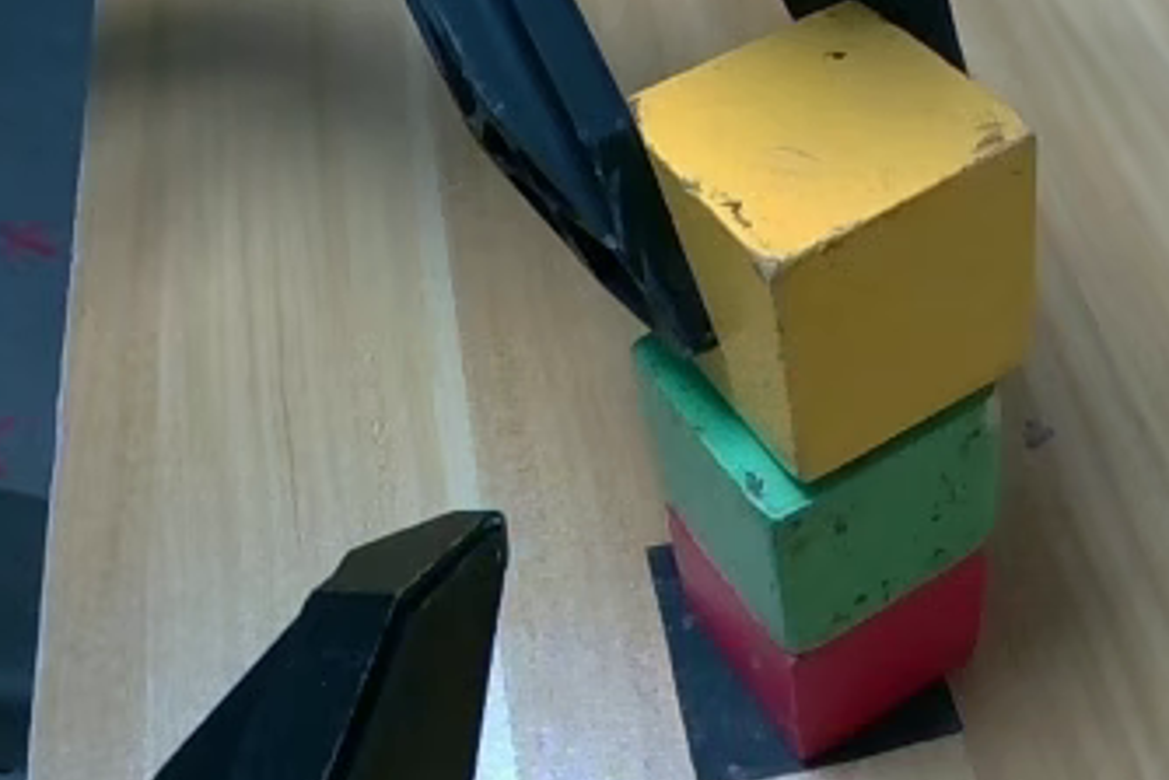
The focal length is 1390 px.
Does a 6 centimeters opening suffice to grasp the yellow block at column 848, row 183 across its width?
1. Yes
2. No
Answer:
1.
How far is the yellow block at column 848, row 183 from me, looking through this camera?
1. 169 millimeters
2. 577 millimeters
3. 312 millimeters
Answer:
1.
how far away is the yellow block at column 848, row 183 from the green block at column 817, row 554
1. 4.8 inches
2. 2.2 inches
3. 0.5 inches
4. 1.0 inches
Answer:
2.
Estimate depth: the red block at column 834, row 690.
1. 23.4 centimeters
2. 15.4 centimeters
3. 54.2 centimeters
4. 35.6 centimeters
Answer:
1.
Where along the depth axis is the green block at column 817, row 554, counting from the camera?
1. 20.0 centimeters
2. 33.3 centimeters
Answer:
1.
